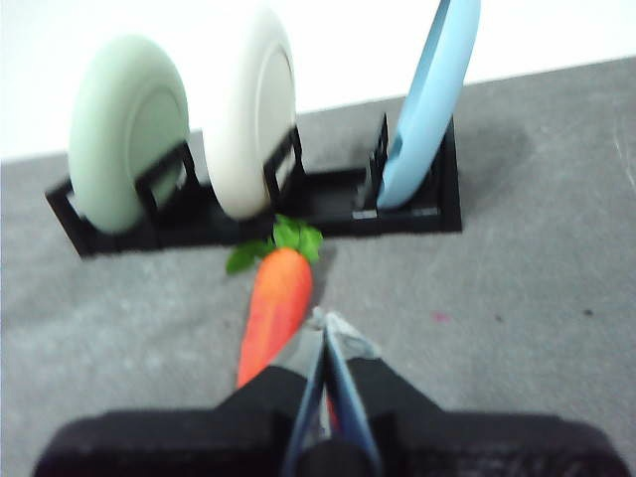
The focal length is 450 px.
Next: overall length of the plate at x=131, y=104. (Unit: centimetres) Roughly is fine. Answer in a sentence.
The estimate for the length of the plate at x=131, y=104 is 17 centimeters.
Pick the nearer of the plate at x=131, y=104 and the carrot at x=283, y=283. Answer in a sentence.
Looking at the plate at x=131, y=104 and the carrot at x=283, y=283, what sits nearer the lens is the carrot.
I'd like to know the distance between the carrot at x=283, y=283 and the plate at x=131, y=104. (Unit: centimetres) Roughly is fine. Answer in a sentence.
Going straight from the carrot at x=283, y=283 to the plate at x=131, y=104 covers 22 centimeters.
